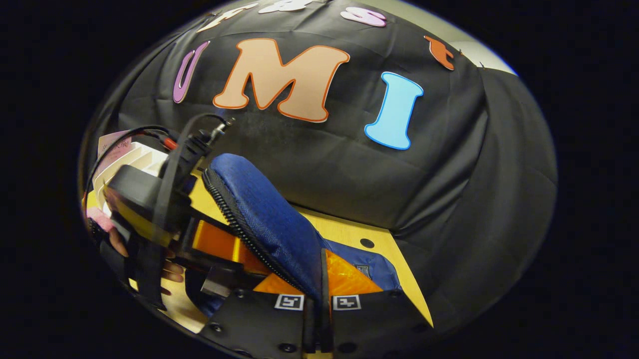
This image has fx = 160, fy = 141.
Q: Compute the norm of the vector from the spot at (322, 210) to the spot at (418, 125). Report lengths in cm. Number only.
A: 45.0
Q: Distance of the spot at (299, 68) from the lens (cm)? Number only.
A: 33.1
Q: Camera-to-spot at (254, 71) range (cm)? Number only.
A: 31.9
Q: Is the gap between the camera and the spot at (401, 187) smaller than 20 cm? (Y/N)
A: N
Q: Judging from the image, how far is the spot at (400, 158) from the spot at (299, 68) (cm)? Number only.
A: 42.9
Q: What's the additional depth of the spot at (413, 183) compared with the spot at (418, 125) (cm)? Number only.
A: 7.2
